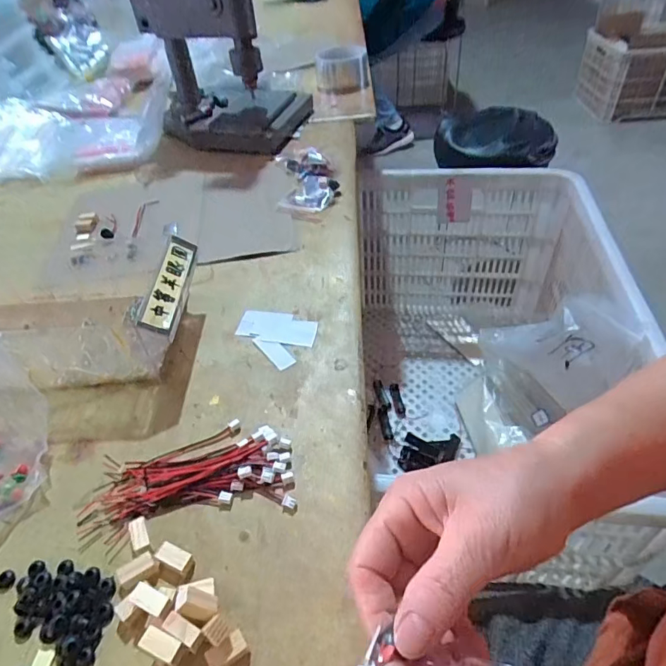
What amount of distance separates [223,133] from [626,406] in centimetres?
63.7

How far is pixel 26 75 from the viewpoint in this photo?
914 millimetres

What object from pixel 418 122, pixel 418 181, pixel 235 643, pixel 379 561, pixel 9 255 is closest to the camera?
pixel 379 561

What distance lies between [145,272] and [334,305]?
20.2 centimetres

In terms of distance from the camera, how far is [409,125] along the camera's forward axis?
2280 mm

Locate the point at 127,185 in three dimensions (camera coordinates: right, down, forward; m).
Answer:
(-0.277, -0.199, 0.651)

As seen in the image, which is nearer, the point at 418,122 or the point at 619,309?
the point at 619,309

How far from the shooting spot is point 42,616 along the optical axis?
0.274 m

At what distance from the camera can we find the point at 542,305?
892 mm

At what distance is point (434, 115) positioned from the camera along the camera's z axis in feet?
7.376

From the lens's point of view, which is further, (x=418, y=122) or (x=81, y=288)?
(x=418, y=122)

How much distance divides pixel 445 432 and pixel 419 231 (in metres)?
0.380

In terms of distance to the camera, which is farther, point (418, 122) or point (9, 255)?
point (418, 122)

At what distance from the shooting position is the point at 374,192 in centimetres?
87.0

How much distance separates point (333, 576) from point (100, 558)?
14.6cm

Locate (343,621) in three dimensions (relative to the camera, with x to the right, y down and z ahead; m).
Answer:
(0.006, 0.160, 0.267)

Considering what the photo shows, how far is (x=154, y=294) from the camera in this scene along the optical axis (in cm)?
38.9

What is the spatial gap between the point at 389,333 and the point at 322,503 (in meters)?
0.702

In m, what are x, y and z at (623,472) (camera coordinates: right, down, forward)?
(0.154, 0.074, 0.256)

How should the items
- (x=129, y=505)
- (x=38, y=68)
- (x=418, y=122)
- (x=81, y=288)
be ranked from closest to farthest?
(x=129, y=505) → (x=81, y=288) → (x=38, y=68) → (x=418, y=122)

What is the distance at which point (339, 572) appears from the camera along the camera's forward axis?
0.936ft

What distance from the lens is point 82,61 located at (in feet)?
3.490

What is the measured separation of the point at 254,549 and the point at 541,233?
2.625 feet
